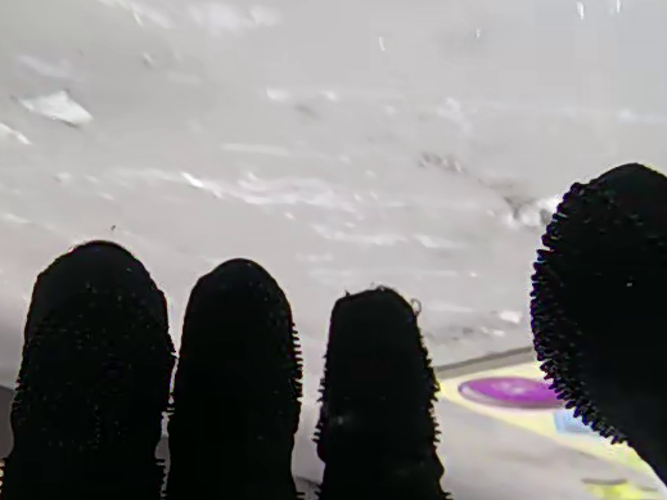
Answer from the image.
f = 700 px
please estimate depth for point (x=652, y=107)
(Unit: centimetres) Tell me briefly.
Approximately 16.4 cm.
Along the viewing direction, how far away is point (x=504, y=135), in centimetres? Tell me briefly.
Point (x=504, y=135) sits about 17.6 cm away.
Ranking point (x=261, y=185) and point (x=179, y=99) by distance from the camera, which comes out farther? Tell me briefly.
That's point (x=261, y=185).
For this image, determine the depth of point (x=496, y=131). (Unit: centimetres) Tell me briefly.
Point (x=496, y=131) sits about 17.5 cm away.
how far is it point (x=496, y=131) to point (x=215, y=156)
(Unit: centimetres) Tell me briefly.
About 7.2 cm, straight-line.
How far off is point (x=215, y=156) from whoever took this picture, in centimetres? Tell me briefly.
It's 19.6 cm away.
